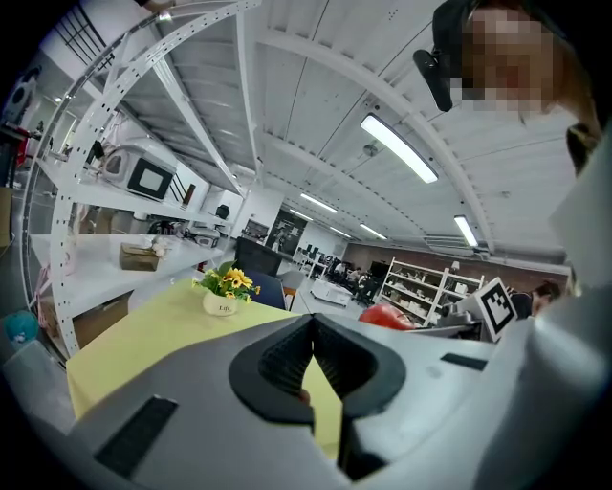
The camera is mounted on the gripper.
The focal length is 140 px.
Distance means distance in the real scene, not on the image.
Q1. Between pixel (x=289, y=202) and pixel (x=436, y=212), what's the distance? Roughly is fine.
A1. Roughly 15 ft.

Q2. How much distance separates the camera from pixel (x=323, y=212)? Roughly is fine.
A2. Roughly 17 ft.

Q3. Please identify which of pixel (x=375, y=211) and pixel (x=436, y=212) is nearest the camera.
A3. Pixel (x=436, y=212).

Q4. Is the separation between pixel (x=267, y=158) and the camera under 8 ft? Reply YES or NO.
A4. NO.

Q5. How far is pixel (x=248, y=227) from me, looking through this camera? Roughly is fine.
A5. Roughly 17 ft.

Q6. Are the camera and pixel (x=289, y=202) more than 40 ft apart? Reply YES or NO.
A6. NO.

Q7. What depth does the camera see pixel (x=347, y=146) at? Roughly is fine.
A7. Roughly 7 ft.

